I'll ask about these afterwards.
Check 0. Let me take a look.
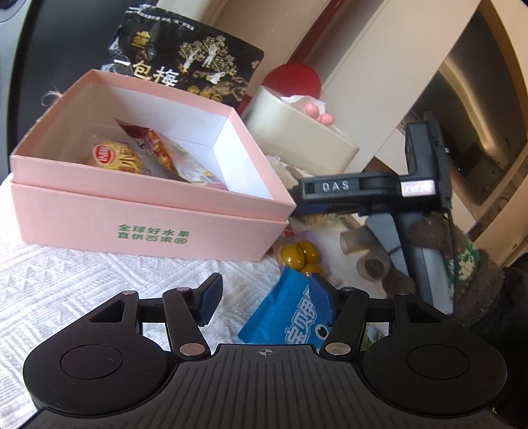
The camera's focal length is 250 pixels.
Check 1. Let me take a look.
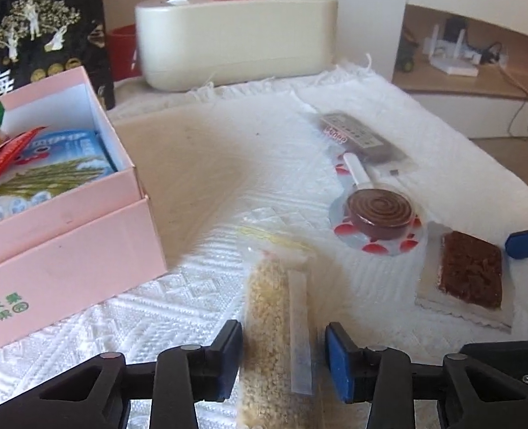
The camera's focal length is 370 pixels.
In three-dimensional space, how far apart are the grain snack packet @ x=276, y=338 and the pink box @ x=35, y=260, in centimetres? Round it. About 11 cm
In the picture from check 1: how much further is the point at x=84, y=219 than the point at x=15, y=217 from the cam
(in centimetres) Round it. About 2 cm
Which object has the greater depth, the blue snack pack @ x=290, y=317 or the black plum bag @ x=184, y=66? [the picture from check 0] The black plum bag
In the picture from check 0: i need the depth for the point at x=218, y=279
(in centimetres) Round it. About 13 cm
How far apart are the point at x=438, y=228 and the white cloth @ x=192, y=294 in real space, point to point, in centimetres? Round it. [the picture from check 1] About 16 cm
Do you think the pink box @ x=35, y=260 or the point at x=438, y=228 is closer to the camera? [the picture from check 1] The pink box @ x=35, y=260
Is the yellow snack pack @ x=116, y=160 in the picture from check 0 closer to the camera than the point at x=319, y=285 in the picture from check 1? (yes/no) Yes
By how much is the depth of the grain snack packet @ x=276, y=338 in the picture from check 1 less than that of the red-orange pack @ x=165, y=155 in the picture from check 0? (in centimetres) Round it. 7 cm
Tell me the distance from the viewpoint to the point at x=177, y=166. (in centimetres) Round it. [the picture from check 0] About 21 cm
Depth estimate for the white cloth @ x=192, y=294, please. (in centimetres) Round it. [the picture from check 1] About 18 cm
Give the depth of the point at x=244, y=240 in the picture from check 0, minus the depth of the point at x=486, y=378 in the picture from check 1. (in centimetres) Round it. 11 cm
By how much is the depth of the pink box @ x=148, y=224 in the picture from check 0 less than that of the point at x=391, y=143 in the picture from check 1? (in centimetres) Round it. 15 cm
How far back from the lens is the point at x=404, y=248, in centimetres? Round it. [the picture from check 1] About 21 cm
